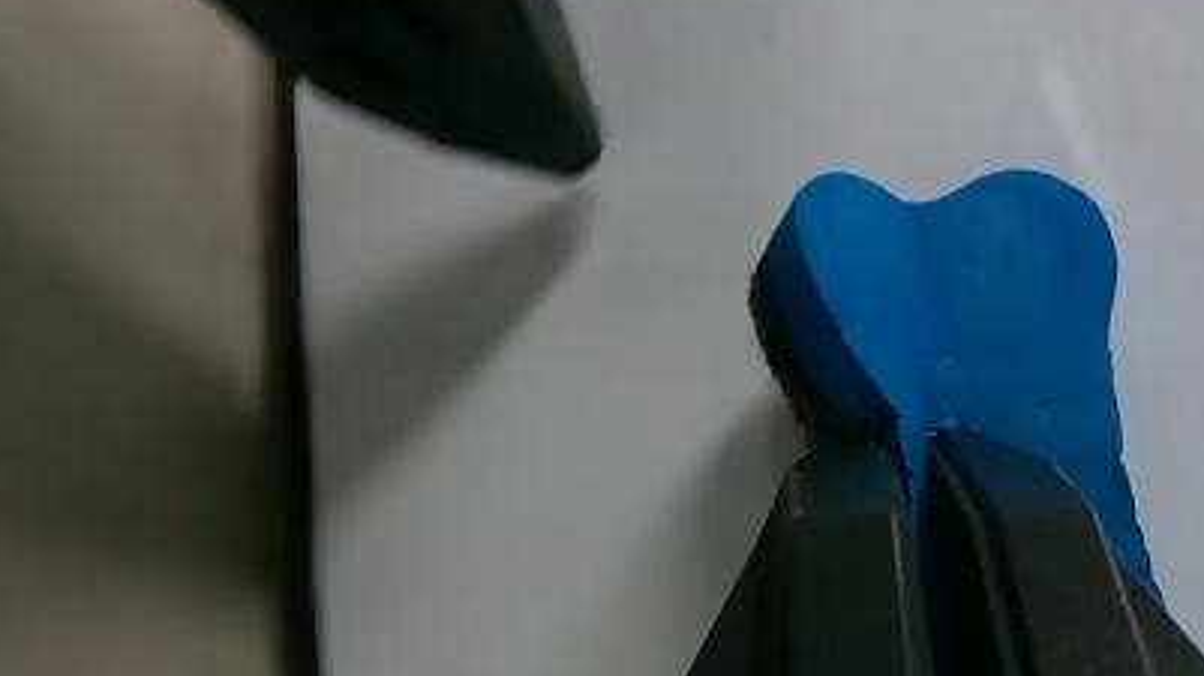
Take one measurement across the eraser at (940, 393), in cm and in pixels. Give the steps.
Actual span: about 2.8 cm
Edges: (802, 412), (1111, 370)
Span in the image = sqrt((1111 - 802)^2 + (412 - 370)^2) = 312 px
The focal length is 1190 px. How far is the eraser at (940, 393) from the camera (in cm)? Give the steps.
Depth = focal length * actual span / span in the image = 1190 * 2.8 / 312 = 10.7 cm
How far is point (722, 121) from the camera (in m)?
0.141
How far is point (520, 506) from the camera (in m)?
0.127
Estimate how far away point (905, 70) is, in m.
0.136
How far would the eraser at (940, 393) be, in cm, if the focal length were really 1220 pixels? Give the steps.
Depth = focal length * actual span / span in the image = 1220 * 2.8 / 312 = 10.9 cm
